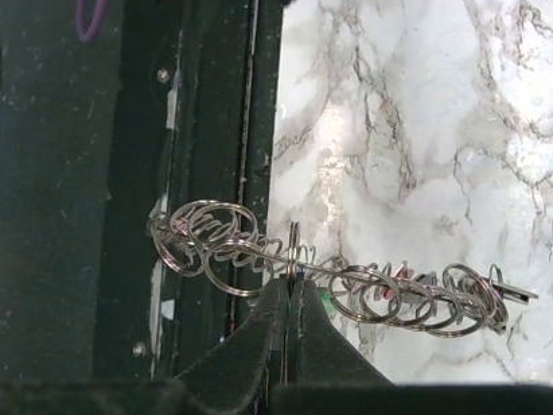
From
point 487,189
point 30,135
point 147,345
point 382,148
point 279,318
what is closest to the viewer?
point 279,318

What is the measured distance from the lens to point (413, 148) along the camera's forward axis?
40.1 cm

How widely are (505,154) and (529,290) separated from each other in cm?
10.0

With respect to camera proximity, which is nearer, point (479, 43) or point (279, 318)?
point (279, 318)

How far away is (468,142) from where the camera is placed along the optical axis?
0.388 metres

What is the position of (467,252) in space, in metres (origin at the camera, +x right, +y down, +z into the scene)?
(0.140, 0.033, 0.376)

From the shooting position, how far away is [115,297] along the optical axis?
0.466m

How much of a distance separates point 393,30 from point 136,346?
33.6 cm

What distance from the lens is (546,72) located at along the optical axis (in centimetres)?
37.6

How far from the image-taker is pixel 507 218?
37.0 cm

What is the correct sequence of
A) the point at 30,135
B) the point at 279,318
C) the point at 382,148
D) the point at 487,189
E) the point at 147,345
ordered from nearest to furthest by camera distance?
the point at 279,318, the point at 487,189, the point at 382,148, the point at 147,345, the point at 30,135

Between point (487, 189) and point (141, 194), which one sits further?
point (141, 194)

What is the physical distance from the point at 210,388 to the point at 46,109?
1.661 feet

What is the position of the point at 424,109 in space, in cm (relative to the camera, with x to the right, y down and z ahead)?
(11.4, -7.5, 40.2)

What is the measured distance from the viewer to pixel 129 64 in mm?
497

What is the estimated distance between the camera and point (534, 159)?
37.0 cm

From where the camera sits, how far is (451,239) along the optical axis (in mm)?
381

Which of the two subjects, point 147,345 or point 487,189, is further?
point 147,345

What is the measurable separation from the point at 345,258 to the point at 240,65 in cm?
19.1

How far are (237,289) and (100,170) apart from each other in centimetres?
17.1

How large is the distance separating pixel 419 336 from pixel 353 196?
0.117 metres

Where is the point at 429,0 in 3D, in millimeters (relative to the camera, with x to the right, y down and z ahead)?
(122, -164, 413)

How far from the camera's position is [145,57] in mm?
492
